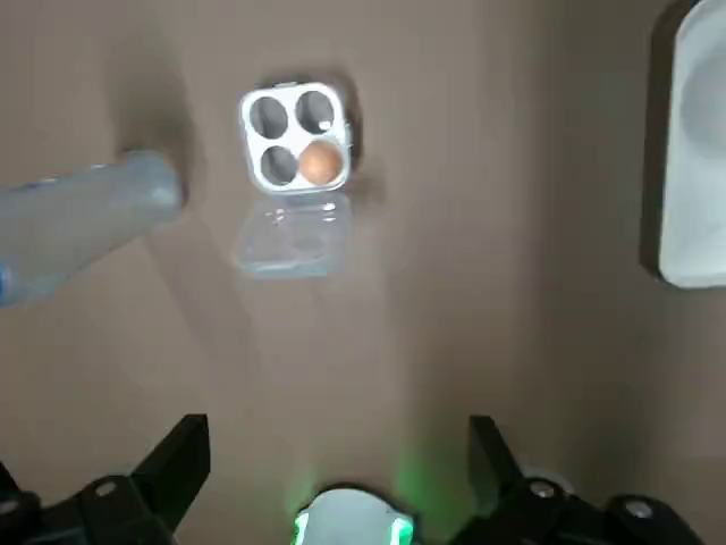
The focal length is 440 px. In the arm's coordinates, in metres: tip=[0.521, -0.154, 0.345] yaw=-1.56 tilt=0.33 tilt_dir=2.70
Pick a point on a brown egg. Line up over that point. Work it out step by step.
Brown egg: pixel (321, 159)
Going straight down, the gripper lands at: (409, 194)
Error right in the image ≈ -0.081 m
Error up in the image ≈ 0.044 m
Image right, in the arm's axes = (cos(yaw), sin(yaw)) = (cos(-1.56), sin(-1.56)) = (0.011, -1.000)
Image up, in the arm's axes = (-sin(yaw), cos(yaw)) = (1.000, 0.011)
Move = error right × image right + error up × image up = -0.081 × (0.011, -1.000) + 0.044 × (1.000, 0.011) = (0.043, 0.081) m
New position = tip + move = (0.521, -0.154) + (0.043, 0.081) = (0.564, -0.073) m
Distance to move = √(0.043² + 0.081²) = 0.092 m
Lined up before moving (within 0.02 m)? 0.092 ≥ 0.02, so no
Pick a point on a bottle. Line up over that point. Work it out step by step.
Bottle: pixel (61, 221)
Going straight down, the gripper lands at: (409, 194)
Error right in the image ≈ -0.272 m
Error up in the image ≈ 0.009 m, ignoring height (the point only appears below the landing spot because of the viewpoint)
Image right, in the arm's axes = (cos(yaw), sin(yaw)) = (cos(-1.56), sin(-1.56)) = (0.011, -1.000)
Image up, in the arm's axes = (-sin(yaw), cos(yaw)) = (1.000, 0.011)
Move = error right × image right + error up × image up = -0.272 × (0.011, -1.000) + 0.009 × (1.000, 0.011) = (0.006, 0.272) m
New position = tip + move = (0.521, -0.154) + (0.006, 0.272) = (0.527, 0.118) m
Distance to move = √(0.006² + 0.272²) = 0.272 m
Lined up before moving (within 0.02 m)? 0.272 ≥ 0.02, so no
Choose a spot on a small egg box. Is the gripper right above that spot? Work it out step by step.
Small egg box: pixel (286, 116)
Going straight down, the gripper lands at: (409, 194)
Error right in the image ≈ -0.122 m
Error up in the image ≈ 0.080 m
Image right, in the arm's axes = (cos(yaw), sin(yaw)) = (cos(-1.56), sin(-1.56)) = (0.011, -1.000)
Image up, in the arm's axes = (-sin(yaw), cos(yaw)) = (1.000, 0.011)
Move = error right × image right + error up × image up = -0.122 × (0.011, -1.000) + 0.080 × (1.000, 0.011) = (0.079, 0.123) m
New position = tip + move = (0.521, -0.154) + (0.079, 0.123) = (0.600, -0.031) m
Distance to move = √(0.079² + 0.123²) = 0.146 m
Lined up (within 0.02 m)? 0.146 ≥ 0.02, so no
